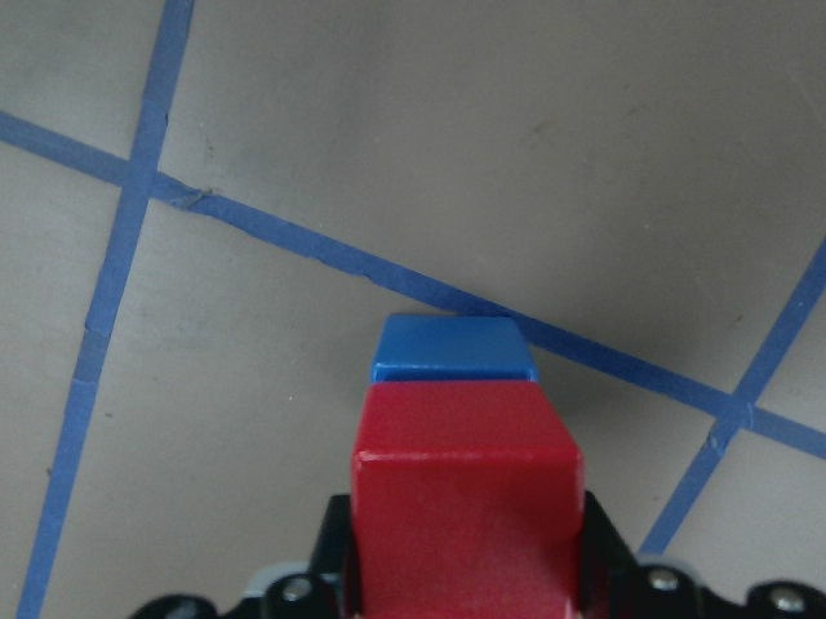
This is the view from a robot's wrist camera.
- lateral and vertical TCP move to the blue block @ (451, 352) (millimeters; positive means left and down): +1, -43
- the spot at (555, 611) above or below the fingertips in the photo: below
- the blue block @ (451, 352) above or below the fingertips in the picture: above
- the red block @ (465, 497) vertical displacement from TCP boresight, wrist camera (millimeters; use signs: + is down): -22
